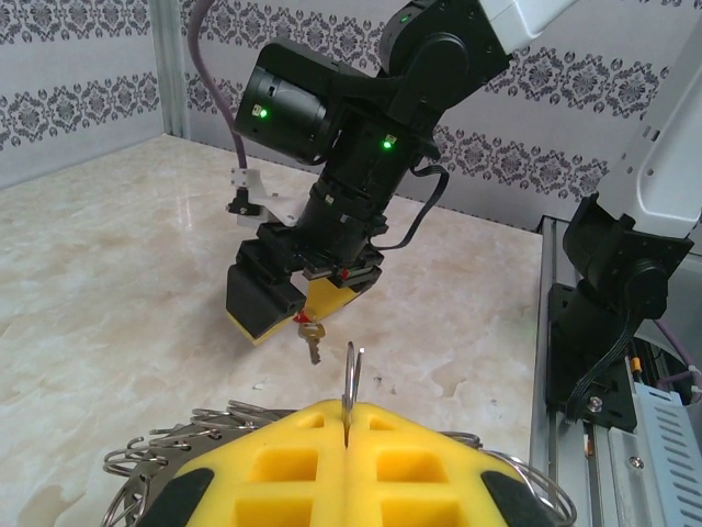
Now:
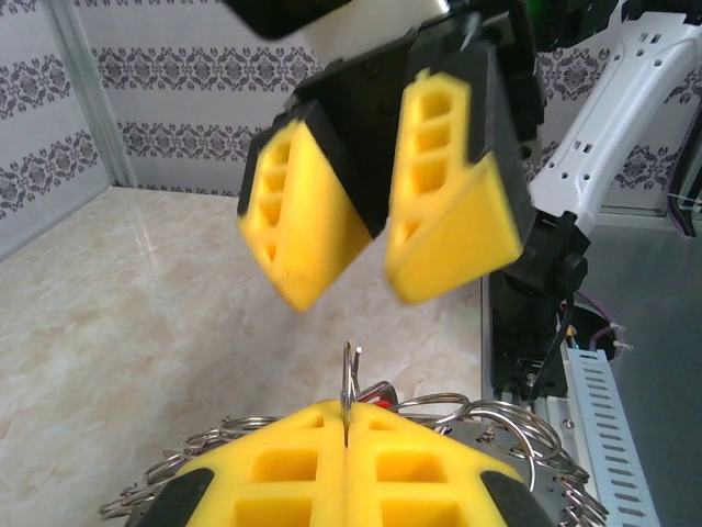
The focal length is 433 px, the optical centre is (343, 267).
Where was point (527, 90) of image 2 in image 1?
moved
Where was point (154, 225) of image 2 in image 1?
[200, 175]
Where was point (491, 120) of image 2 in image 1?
moved
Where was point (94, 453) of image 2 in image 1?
[90, 374]
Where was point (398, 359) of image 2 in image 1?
[441, 352]
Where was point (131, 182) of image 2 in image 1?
[184, 135]
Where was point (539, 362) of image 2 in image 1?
[604, 387]
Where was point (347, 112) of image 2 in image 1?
moved
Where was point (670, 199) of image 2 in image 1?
out of view
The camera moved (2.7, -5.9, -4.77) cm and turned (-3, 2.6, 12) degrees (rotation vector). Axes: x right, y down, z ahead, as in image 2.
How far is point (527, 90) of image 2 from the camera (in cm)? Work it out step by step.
Same point in image 1: it moved, so can't triangulate
Estimated depth ≈ 14.4 cm
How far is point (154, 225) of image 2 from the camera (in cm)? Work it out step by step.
Same point in image 1: (200, 175)
Lens distortion: small
Corrected for the turn = (200, 175) rotated by (3, -2.6, -12) degrees = (157, 184)
Parallax in y = 184 − 225 = -41 px
Pixels from centre = 184 − 267 = -83 px
Depth = (focal length × move down − pixels from centre × move ahead) ÷ parallax = (433 × (-5.9) − (-83) × (-4.77)) ÷ (-41) = (-2554.7 − 395.91) ÷ (-41) = -2950.61 ÷ (-41) = 72.0 cm
